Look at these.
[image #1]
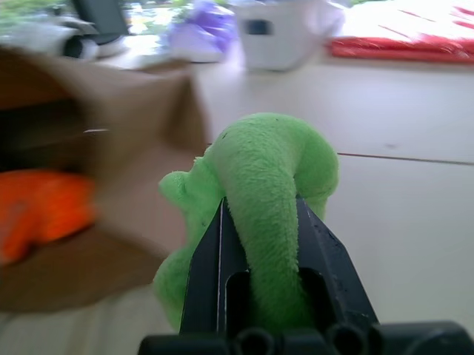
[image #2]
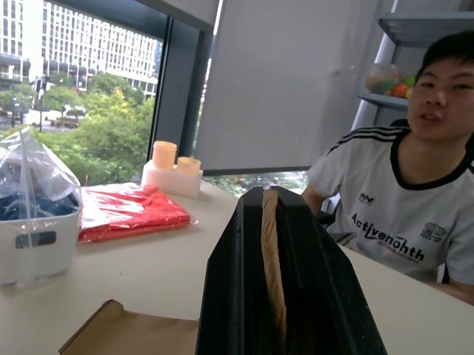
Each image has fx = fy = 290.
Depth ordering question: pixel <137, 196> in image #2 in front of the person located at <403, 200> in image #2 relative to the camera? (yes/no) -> yes
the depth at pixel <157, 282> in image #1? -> The camera is 10.3cm from pixel <157, 282> in image #1.
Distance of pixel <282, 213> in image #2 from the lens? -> The camera is 7.1cm from pixel <282, 213> in image #2.
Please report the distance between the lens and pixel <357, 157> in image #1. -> That's 25.3cm.
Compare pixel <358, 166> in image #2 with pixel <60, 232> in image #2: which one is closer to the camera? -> Pixel <60, 232> in image #2, it seems.
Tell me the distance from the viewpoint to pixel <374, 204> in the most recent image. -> About 78.7cm.
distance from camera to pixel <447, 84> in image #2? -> About 62.3cm from the camera.
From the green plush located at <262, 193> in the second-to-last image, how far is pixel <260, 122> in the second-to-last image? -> Close to 3.2cm.
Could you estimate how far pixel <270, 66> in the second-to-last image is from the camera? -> Pixel <270, 66> in the second-to-last image sits about 41.2cm away.
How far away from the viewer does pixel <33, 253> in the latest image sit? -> It's roughly 33.3cm from the lens.
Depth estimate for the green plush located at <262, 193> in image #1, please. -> Close to 6.9cm.
